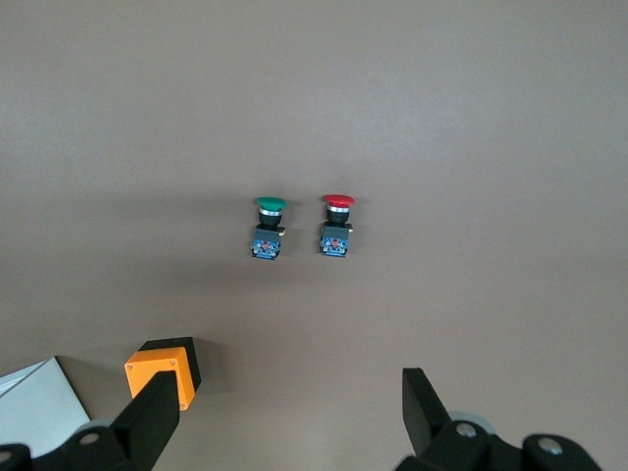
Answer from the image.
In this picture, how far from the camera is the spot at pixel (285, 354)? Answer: 561 mm
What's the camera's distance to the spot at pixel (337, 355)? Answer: 559 mm
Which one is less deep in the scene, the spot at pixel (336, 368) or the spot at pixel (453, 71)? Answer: The spot at pixel (453, 71)
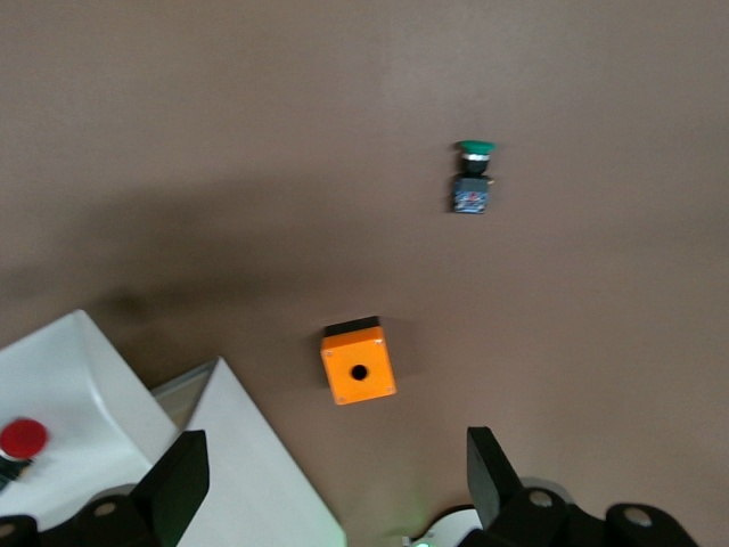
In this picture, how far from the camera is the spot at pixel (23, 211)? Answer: 500 mm
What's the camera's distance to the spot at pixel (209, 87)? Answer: 466 mm
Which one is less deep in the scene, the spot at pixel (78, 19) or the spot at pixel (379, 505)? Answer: The spot at pixel (78, 19)
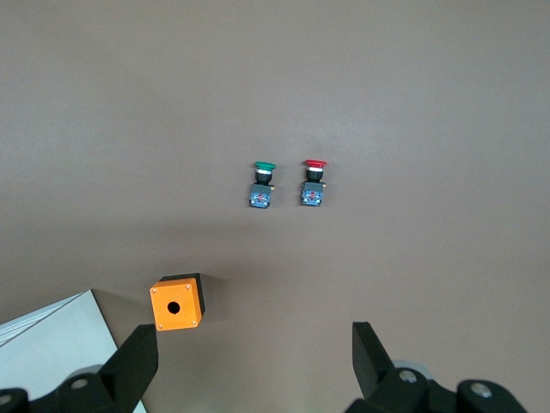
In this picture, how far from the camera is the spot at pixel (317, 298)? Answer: 625 mm
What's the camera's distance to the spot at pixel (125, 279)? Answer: 625 mm
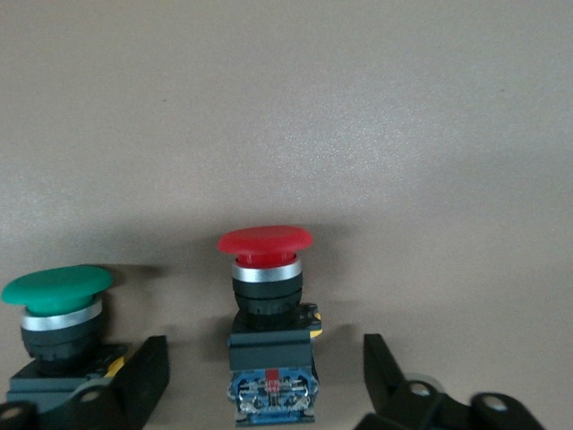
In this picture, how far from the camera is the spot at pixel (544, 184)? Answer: 162 mm
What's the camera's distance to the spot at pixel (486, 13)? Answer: 156 mm
